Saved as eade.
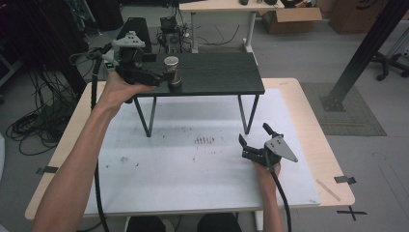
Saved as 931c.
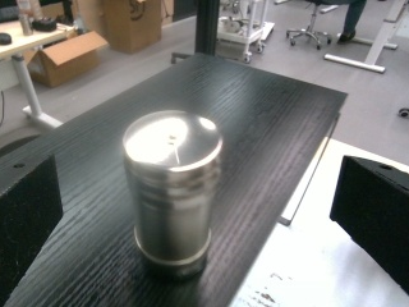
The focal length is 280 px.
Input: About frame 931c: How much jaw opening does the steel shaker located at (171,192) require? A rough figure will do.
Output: About 3 centimetres.
